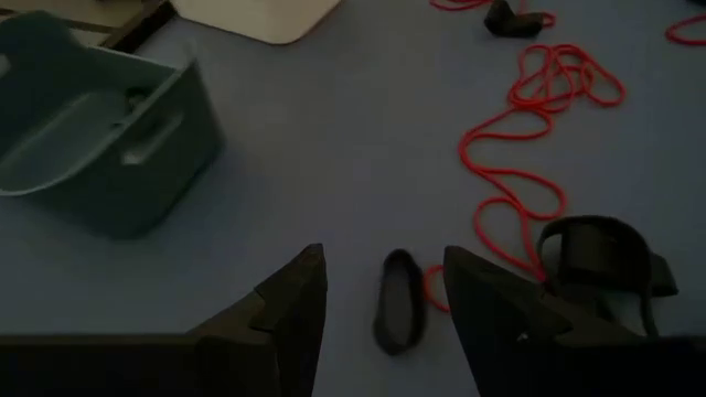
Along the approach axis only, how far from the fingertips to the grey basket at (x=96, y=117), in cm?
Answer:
Around 23.6 cm.
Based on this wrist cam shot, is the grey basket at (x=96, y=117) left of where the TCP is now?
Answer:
Yes.
